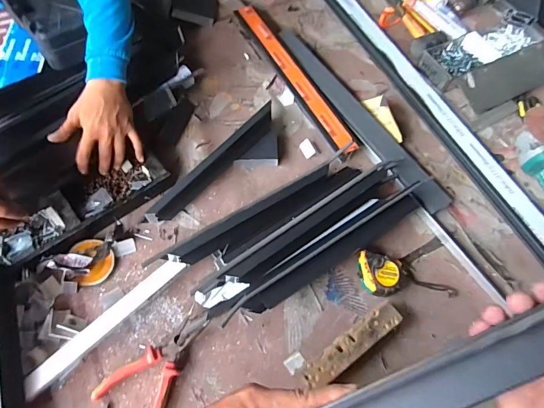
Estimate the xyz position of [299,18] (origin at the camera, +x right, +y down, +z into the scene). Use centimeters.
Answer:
(6.9, -46.5, 97.0)

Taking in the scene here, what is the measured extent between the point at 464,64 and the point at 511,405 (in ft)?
2.557

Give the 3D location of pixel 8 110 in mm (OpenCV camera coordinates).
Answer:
(-521, -185, 743)

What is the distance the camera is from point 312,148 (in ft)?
2.604

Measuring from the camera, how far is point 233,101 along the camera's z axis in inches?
33.14

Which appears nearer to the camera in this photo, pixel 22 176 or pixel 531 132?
pixel 22 176

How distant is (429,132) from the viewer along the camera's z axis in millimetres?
848

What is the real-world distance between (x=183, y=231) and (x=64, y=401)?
308mm

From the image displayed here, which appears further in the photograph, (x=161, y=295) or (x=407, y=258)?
(x=407, y=258)

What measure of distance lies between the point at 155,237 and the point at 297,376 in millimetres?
331

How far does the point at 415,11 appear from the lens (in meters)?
0.983

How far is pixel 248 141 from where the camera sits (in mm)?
773

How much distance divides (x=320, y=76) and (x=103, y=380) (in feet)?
2.367

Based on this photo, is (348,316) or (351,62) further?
(351,62)

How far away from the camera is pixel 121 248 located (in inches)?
26.73

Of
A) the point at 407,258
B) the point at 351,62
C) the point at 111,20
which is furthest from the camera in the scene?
the point at 351,62

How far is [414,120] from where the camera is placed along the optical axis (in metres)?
0.862

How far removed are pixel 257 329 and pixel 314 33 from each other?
70.4 cm

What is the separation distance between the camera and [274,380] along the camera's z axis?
609mm

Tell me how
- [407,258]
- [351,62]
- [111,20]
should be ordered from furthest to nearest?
[351,62], [407,258], [111,20]

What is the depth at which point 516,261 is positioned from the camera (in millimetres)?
745

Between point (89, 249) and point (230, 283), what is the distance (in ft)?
0.824

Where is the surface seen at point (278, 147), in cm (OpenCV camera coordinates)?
(1.2, -11.2, 77.7)
